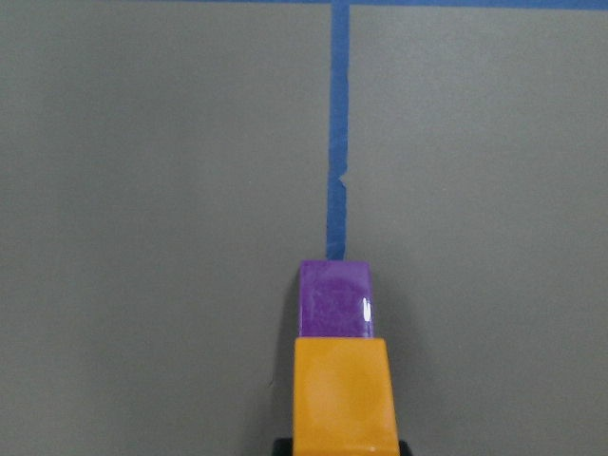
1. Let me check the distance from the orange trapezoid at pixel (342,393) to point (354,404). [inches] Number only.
0.2
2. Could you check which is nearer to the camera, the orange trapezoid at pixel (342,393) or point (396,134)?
orange trapezoid at pixel (342,393)
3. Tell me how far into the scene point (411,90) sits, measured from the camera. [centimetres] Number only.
23.1
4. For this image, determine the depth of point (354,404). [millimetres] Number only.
145
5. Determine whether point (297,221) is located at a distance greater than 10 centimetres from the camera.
yes
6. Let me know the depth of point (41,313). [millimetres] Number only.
211
